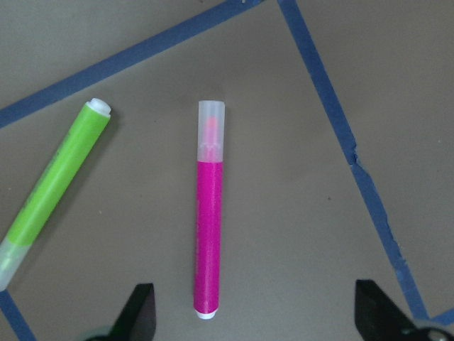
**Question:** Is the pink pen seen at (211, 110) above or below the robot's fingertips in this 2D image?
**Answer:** above

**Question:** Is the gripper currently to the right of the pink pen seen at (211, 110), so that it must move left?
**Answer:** yes

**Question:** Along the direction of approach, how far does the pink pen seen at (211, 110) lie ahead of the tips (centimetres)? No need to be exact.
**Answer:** 4 centimetres

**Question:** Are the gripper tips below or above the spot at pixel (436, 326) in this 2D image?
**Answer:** above

